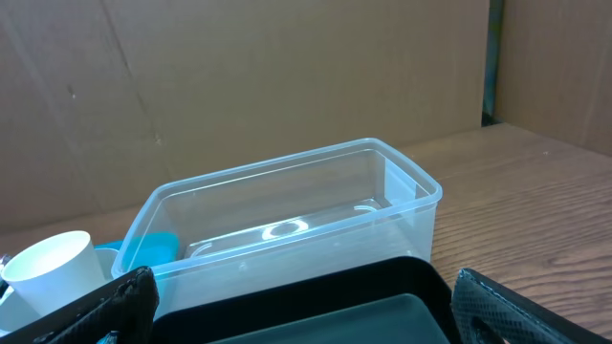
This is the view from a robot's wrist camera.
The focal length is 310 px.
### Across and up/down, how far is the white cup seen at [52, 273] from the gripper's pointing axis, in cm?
left by 23.9 / down by 13.9

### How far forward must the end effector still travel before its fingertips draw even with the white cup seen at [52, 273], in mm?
151

